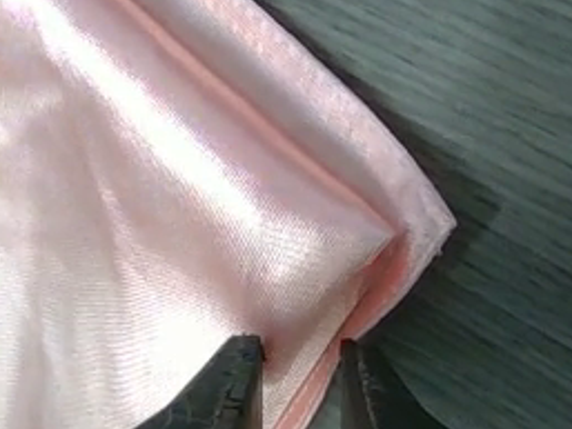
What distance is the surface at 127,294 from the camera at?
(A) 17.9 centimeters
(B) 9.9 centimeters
(A) 17.9 centimeters
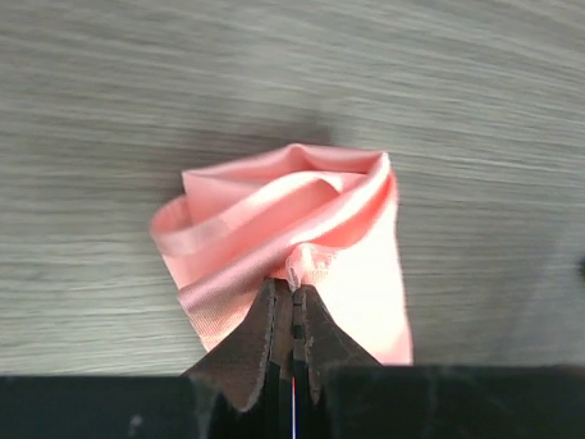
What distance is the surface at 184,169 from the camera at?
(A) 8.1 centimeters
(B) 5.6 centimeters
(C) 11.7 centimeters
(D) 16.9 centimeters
(D) 16.9 centimeters
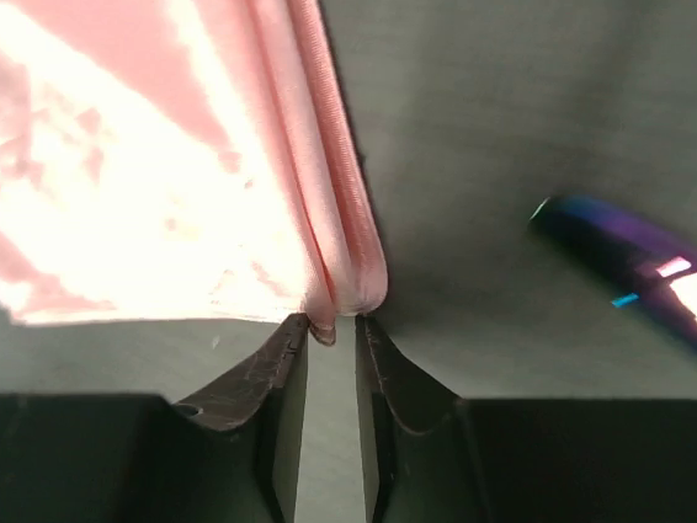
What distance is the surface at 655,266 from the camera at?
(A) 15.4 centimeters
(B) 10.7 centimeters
(B) 10.7 centimeters
